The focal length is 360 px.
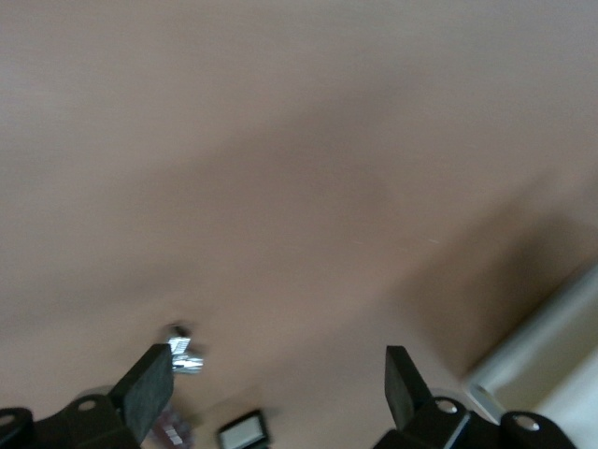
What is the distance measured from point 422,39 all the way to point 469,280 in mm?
255

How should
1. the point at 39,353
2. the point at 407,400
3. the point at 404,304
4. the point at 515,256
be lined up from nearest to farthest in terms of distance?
the point at 407,400, the point at 39,353, the point at 404,304, the point at 515,256

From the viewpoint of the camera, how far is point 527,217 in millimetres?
389

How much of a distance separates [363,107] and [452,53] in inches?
3.31

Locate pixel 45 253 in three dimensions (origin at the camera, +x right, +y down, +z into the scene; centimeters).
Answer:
(-17.7, 1.8, 24.8)

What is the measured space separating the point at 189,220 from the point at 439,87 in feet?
0.739

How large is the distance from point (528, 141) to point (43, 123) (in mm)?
397

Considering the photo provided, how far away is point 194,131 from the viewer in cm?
24.7

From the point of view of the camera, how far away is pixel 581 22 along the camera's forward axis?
311 mm

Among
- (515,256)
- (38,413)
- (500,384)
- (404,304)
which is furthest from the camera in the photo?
(500,384)

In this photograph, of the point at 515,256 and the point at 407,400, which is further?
the point at 515,256

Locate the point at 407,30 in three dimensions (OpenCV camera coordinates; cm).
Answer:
(7.8, -14.6, 26.6)

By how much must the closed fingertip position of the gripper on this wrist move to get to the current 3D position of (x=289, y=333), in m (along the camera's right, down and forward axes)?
(-0.002, 0.038, 0.183)

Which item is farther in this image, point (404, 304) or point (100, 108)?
point (404, 304)

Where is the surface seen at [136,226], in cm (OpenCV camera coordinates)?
(-11.9, -0.1, 26.1)

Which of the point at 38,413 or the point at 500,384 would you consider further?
the point at 500,384

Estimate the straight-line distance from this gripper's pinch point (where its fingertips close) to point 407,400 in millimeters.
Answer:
66

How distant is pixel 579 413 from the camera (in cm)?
40.9

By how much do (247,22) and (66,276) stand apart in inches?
8.49

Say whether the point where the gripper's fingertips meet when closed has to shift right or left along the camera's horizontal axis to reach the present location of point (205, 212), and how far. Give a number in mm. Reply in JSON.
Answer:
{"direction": "left", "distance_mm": 63}

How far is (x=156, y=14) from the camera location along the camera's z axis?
214mm

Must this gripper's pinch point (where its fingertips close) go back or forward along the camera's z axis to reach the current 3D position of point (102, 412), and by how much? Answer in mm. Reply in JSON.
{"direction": "back", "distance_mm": 63}

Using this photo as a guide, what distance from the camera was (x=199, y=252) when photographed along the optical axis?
0.931 feet

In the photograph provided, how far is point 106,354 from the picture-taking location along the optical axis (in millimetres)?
294

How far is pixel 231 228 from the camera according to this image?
0.285m

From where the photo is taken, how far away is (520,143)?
0.344 metres

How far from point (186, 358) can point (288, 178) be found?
0.571 ft
